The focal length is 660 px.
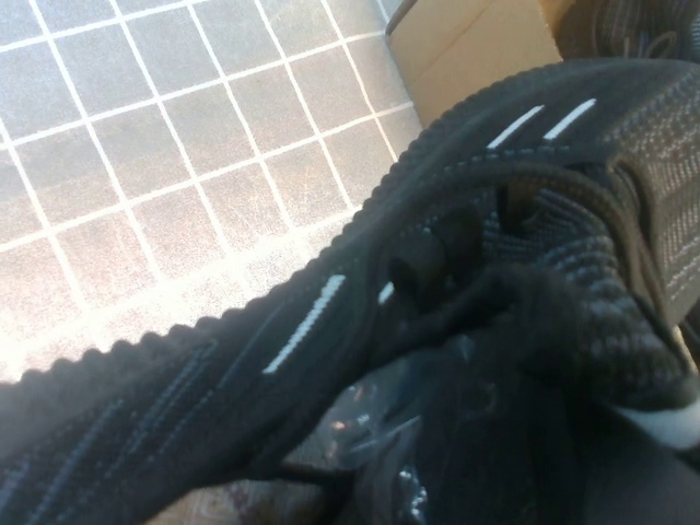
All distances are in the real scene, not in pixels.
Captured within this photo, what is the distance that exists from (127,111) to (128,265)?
0.084 meters

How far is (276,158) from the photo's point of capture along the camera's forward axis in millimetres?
380

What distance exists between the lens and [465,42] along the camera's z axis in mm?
341

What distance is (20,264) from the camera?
1.065 feet

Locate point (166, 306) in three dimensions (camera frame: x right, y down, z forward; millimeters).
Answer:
(-91, 19, 344)

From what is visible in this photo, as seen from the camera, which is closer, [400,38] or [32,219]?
[32,219]

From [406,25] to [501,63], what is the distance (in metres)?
0.086

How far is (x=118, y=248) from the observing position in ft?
1.120

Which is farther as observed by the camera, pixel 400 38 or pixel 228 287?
pixel 400 38

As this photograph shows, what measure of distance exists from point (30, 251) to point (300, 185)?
0.146m

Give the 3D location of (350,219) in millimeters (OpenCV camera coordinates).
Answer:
(6, -30, 389)

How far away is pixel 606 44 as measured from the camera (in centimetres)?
41.5

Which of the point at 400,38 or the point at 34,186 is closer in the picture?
the point at 34,186

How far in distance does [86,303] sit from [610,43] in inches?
13.58

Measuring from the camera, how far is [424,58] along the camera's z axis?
38.1cm

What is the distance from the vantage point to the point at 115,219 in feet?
1.128

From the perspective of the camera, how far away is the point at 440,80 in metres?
0.375

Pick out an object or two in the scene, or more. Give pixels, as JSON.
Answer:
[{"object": "shoe", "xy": [275, 351]}]
